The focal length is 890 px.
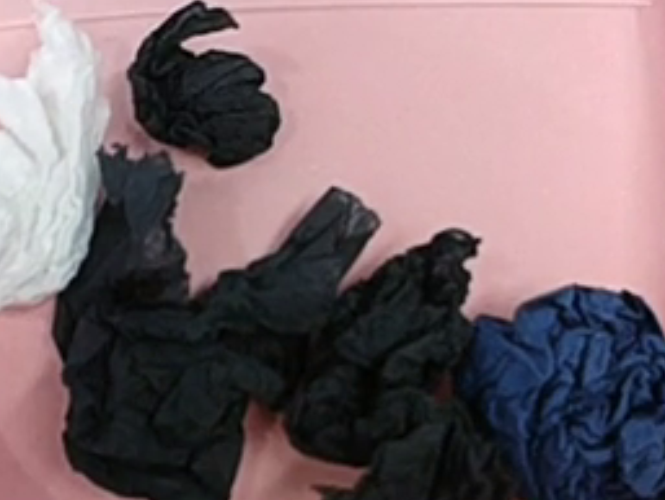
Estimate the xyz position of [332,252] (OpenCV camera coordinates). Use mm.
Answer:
(0, 0, 129)

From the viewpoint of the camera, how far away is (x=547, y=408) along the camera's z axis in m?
0.12

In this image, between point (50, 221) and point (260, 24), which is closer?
point (50, 221)

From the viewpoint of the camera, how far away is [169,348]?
0.405 ft

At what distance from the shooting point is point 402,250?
0.455 feet

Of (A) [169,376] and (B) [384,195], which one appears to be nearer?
(A) [169,376]

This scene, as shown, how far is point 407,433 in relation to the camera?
4.66 inches

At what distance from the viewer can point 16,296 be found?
128 millimetres

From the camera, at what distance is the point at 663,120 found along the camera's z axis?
0.477 feet

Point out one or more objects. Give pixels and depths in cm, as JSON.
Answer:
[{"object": "pan", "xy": [487, 81], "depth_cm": 15.0}, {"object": "white wad", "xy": [6, 200], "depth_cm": 12.5}]

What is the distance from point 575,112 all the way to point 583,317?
0.144 feet

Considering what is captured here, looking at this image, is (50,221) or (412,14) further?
(412,14)

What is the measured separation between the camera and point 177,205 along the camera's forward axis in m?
0.14

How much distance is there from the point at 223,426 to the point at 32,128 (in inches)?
2.14

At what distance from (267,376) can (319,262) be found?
0.059 feet

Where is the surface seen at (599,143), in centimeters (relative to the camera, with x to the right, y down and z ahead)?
(4.5, -1.9, 14.5)

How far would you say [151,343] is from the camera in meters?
0.12

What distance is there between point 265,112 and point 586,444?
7.1cm
